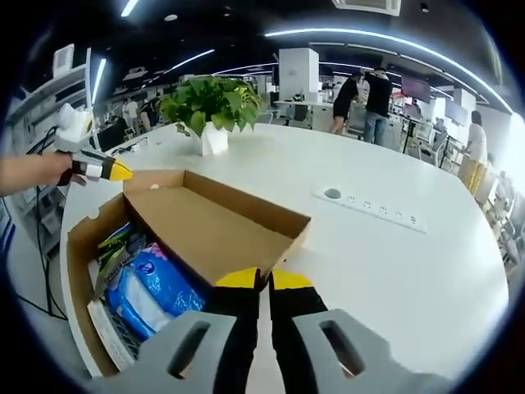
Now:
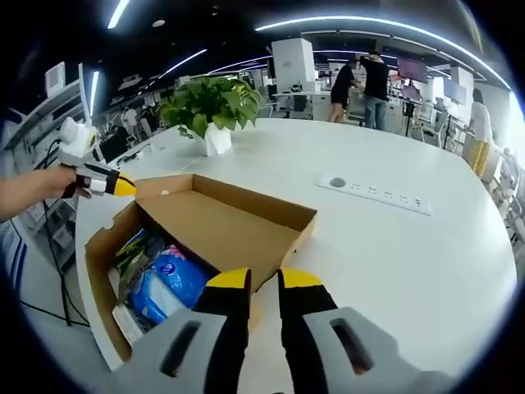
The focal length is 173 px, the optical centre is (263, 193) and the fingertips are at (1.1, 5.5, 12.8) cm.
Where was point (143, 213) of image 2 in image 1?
[130, 206]
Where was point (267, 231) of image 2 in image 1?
[258, 236]
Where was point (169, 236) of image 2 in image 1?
[152, 234]
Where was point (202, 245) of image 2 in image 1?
[186, 245]
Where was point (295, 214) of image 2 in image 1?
[288, 220]
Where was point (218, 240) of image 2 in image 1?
[203, 242]
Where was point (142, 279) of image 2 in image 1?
[120, 275]
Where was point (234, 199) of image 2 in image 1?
[226, 199]
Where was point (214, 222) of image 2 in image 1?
[201, 223]
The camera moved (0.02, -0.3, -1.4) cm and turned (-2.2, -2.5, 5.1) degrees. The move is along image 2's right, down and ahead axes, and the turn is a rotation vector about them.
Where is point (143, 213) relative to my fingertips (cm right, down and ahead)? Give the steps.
Same point in image 1: (130, 206)
Lens distortion: too large to triangulate
Depth ≈ 25.6 cm
Right of the camera ≈ -21.4 cm
Down from the camera ≈ 3.5 cm
From the fingertips = (right, down, depth) − fingertips = (-21.4, 3.5, 25.6) − (1.1, 5.5, 12.8) = (-22.5, -2.0, 12.8) cm
Is that point where the fingertips would close? no
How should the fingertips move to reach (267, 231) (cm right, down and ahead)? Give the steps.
Same point in image 1: (258, 236)
Lens distortion: small
Corrected for the turn = (258, 236) rotated by (2.2, 2.5, -5.1) degrees = (269, 229)
Disparity in x = 269 − 267 = 2 px, too small to triangulate
Depth ≈ 25.7 cm
Right of the camera ≈ 0.7 cm
Down from the camera ≈ 5.8 cm
From the fingertips = (right, down, depth) − fingertips = (0.7, 5.8, 25.7) − (1.1, 5.5, 12.8) = (-0.4, 0.3, 12.9) cm
Is that point where the fingertips would close? no
